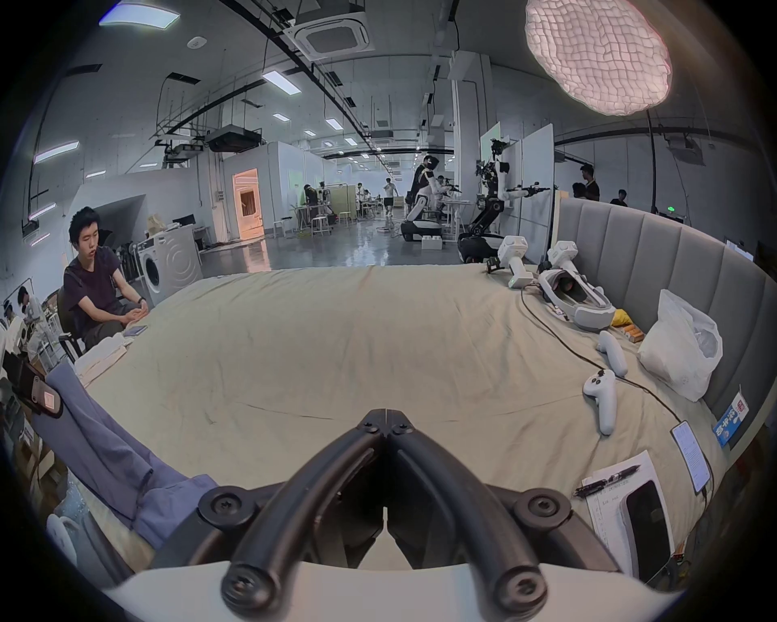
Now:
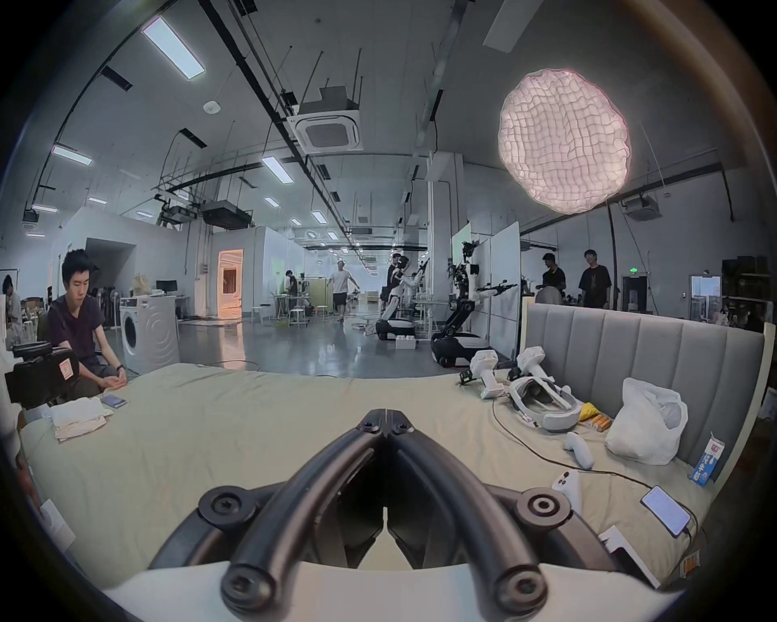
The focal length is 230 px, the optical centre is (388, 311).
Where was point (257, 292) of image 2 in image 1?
[277, 207]
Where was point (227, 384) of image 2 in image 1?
[246, 284]
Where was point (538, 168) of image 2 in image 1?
[571, 64]
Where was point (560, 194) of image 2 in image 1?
[597, 94]
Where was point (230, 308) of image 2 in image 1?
[252, 229]
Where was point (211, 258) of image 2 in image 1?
[225, 184]
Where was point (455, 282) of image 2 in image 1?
[484, 180]
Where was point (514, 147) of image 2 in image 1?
[544, 40]
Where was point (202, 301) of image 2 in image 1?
[222, 228]
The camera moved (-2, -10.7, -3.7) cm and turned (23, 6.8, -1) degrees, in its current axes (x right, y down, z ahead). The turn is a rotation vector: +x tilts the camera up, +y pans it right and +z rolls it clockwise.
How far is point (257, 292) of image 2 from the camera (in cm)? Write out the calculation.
Same point in image 1: (277, 207)
Lens distortion: too large to triangulate
Estimated depth ≈ 618.3 cm
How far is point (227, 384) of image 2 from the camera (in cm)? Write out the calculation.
Same point in image 1: (246, 284)
Lens distortion: too large to triangulate
Estimated depth ≈ 80.3 cm
